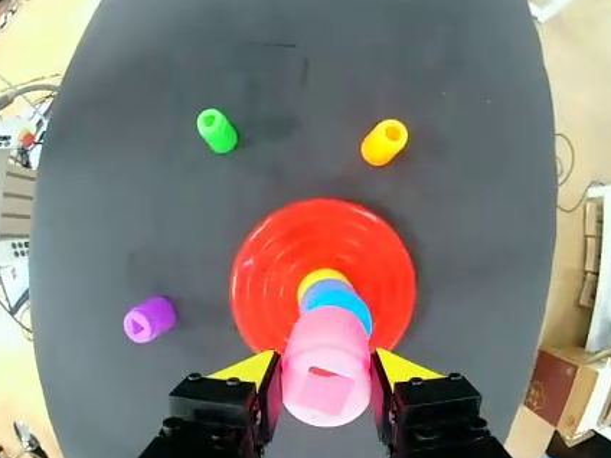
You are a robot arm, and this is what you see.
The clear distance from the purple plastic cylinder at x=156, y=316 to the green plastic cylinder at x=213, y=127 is 5.9 inches.
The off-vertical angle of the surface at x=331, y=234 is 89 degrees.
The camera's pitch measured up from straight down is 2 degrees.
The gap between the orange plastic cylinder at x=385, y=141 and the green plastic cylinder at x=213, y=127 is 4.6 inches.
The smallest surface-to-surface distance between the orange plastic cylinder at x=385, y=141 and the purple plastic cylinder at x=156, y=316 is 9.2 inches.
